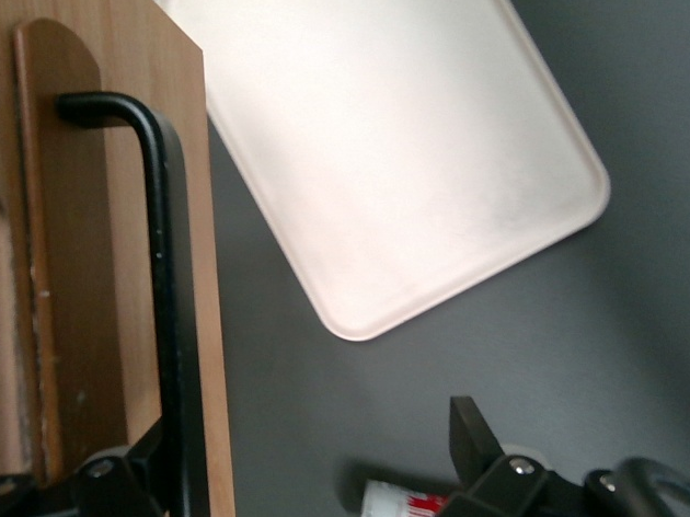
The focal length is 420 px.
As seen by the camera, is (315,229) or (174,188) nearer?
(174,188)

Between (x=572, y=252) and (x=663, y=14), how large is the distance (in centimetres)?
21.4

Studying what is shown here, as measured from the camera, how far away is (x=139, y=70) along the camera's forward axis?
0.564 feet

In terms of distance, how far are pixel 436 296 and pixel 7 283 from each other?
0.33 metres

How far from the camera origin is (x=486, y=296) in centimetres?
38.1

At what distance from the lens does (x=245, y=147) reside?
40.1 cm

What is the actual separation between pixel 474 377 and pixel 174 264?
333 millimetres

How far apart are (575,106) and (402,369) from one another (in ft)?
0.92

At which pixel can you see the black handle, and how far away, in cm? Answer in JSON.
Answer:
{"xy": [169, 293], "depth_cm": 11.6}

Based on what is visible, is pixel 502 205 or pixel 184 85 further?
pixel 502 205

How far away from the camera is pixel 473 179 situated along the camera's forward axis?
376 millimetres

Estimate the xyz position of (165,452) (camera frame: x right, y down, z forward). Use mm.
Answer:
(-49, 53, 114)

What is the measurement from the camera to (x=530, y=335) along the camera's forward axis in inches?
14.88

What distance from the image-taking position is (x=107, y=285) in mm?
140

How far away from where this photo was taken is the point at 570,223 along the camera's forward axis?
1.207 ft

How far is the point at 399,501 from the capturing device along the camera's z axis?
1.199 feet

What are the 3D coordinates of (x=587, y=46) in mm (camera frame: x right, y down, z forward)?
(211, -185, 363)
